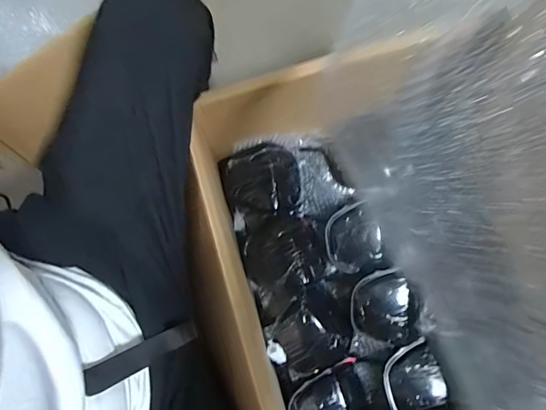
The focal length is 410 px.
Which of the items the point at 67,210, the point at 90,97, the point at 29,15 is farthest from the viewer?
the point at 29,15

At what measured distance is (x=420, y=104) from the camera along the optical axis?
0.651 meters

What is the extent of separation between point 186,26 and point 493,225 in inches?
21.27

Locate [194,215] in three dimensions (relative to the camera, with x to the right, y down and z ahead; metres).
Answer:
(-0.099, 0.013, 0.518)

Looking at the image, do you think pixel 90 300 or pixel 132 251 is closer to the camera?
pixel 90 300

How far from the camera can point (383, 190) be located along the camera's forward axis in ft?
2.386

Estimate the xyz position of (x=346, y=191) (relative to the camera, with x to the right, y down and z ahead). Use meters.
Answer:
(0.130, -0.024, 0.721)

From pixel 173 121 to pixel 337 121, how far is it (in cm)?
33.5

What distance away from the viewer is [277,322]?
63.1 cm

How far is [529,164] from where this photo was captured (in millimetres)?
603

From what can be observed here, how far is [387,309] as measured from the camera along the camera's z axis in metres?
0.630

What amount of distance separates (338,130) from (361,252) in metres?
0.215

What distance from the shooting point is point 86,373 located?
0.375 m

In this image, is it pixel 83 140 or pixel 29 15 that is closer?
pixel 83 140

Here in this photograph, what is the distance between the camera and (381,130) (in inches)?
27.27

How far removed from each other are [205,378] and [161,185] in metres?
0.263

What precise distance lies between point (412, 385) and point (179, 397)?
0.351 m

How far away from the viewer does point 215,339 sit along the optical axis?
0.545m

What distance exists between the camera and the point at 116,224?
528mm

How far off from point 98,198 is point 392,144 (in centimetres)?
47.3

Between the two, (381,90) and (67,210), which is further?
(381,90)

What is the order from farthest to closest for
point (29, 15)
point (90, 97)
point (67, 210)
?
point (29, 15)
point (67, 210)
point (90, 97)

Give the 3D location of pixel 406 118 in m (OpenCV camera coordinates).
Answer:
(0.219, -0.142, 0.670)
